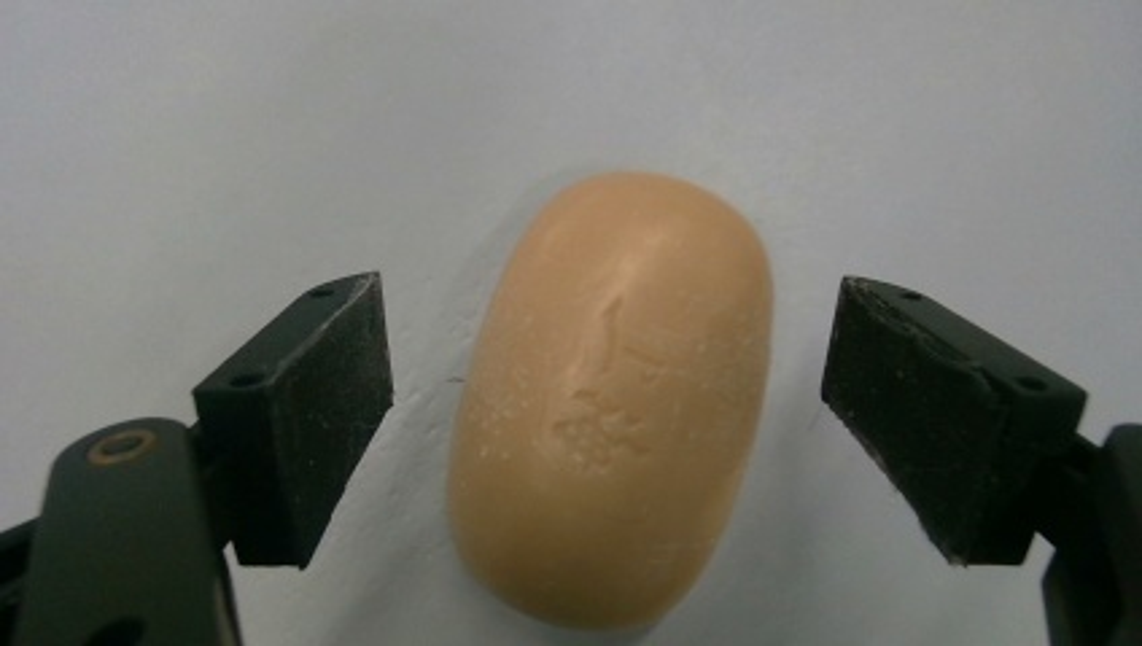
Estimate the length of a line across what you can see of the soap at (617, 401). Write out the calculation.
Real size: about 5.5 cm
Endpoints: (472, 365), (752, 435)
Size in the image = sqrt((752 - 472)^2 + (435 - 365)^2) = 289 px
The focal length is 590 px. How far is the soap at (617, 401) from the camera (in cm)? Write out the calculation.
Distance = focal length * real size / size in the image = 590 * 5.5 / 289 = 11.2 cm
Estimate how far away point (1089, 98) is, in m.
0.144
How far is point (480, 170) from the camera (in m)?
0.143
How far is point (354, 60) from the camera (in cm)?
14.7
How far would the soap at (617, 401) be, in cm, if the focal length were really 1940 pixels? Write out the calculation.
Distance = focal length * real size / size in the image = 1940 * 5.5 / 289 = 36.9 cm
